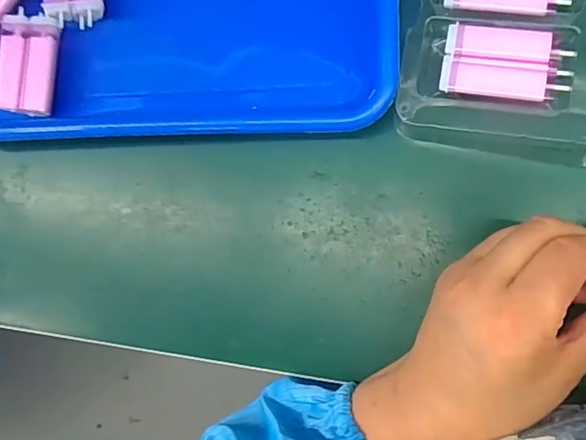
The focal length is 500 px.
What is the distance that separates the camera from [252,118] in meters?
0.33

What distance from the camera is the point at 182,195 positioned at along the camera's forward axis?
1.148 feet

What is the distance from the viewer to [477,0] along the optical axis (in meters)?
0.27

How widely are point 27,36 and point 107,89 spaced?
0.06 metres

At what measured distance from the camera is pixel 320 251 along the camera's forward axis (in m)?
0.31

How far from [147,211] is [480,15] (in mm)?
246

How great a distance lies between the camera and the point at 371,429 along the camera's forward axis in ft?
0.82

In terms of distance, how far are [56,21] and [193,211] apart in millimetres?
158

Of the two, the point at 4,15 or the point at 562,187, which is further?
the point at 4,15

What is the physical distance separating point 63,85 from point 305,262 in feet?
0.68

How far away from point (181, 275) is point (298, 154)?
4.39 inches

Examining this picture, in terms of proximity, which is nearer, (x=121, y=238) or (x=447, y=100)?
(x=447, y=100)

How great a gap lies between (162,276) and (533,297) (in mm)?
241

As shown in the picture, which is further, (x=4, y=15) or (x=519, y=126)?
(x=4, y=15)

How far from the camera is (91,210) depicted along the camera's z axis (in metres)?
0.37

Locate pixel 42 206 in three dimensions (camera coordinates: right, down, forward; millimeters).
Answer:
(-173, -9, 384)

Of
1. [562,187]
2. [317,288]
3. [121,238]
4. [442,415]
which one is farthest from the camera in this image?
[121,238]

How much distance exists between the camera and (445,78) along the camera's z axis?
0.27 m

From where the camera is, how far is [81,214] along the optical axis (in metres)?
0.38

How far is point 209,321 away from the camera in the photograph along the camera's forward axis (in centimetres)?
33.3

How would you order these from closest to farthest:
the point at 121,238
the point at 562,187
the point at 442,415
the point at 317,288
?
the point at 442,415 < the point at 562,187 < the point at 317,288 < the point at 121,238

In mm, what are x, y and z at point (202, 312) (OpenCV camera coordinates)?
(-57, 61, 336)

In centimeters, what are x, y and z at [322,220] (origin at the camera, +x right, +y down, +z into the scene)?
(2.0, 0.1, 31.5)
